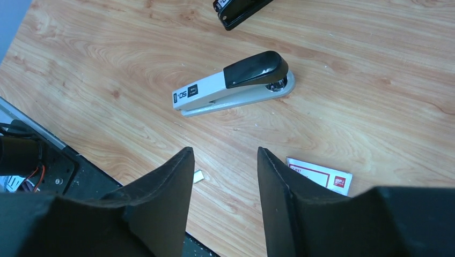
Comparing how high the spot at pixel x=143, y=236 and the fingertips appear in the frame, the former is lower.
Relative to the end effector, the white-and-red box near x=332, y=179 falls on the right.
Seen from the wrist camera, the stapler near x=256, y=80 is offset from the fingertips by 3.8 centimetres to the right.
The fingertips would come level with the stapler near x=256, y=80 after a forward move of 10.7 centimetres.
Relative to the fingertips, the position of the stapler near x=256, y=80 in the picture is higher.
